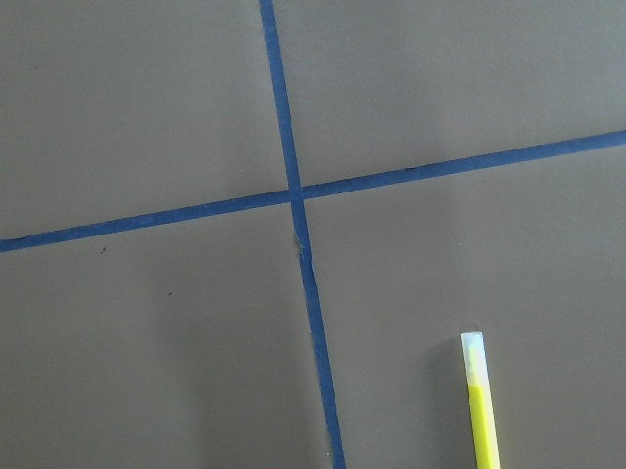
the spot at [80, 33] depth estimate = 36 cm
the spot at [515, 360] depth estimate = 33 cm
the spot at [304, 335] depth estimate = 35 cm
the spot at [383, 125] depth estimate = 34 cm
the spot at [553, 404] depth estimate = 33 cm
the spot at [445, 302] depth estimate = 34 cm
